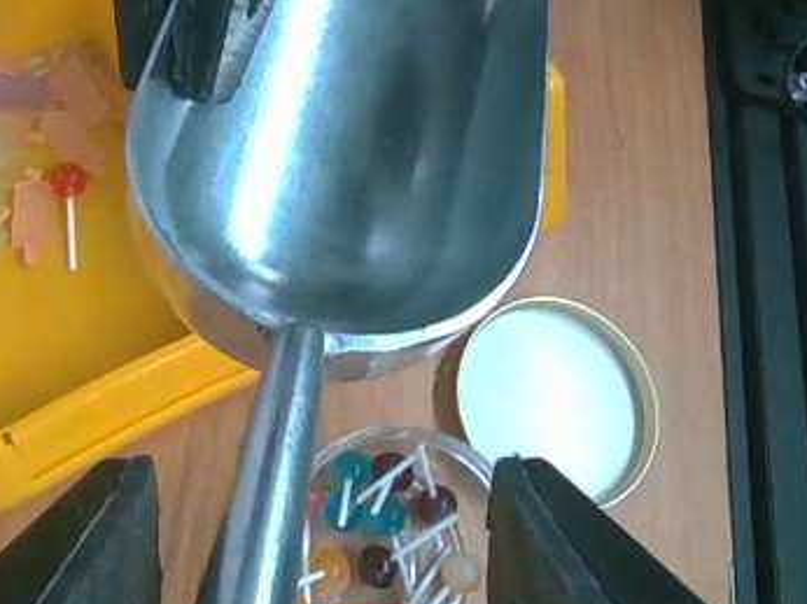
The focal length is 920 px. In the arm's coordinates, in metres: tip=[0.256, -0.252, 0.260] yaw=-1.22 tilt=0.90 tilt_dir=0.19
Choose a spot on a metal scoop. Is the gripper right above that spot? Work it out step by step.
Metal scoop: pixel (337, 218)
Where the gripper would land: (326, 517)
Error right in the image ≈ 0.008 m
Error up in the image ≈ 0.047 m
Image right, in the arm's axes = (cos(yaw), sin(yaw)) = (cos(-1.22), sin(-1.22)) = (0.344, -0.939)
Image up, in the arm's axes = (-sin(yaw), cos(yaw)) = (0.939, 0.344)
Move = error right × image right + error up × image up = 0.008 × (0.344, -0.939) + 0.047 × (0.939, 0.344) = (0.047, 0.009) m
Goal = tip + move = (0.256, -0.252) + (0.047, 0.009) = (0.303, -0.243) m
Length of the move = √(0.047² + 0.009²) = 0.048 m
Lined up (within 0.02 m)? 0.048 ≥ 0.02, so no
